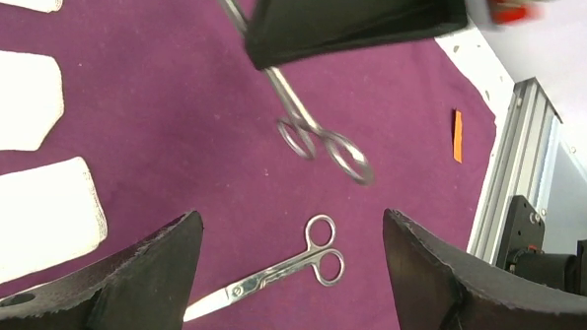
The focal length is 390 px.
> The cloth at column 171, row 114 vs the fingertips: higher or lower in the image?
Higher.
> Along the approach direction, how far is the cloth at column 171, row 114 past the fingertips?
0.094 meters.
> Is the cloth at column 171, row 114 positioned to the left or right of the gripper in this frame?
Left.
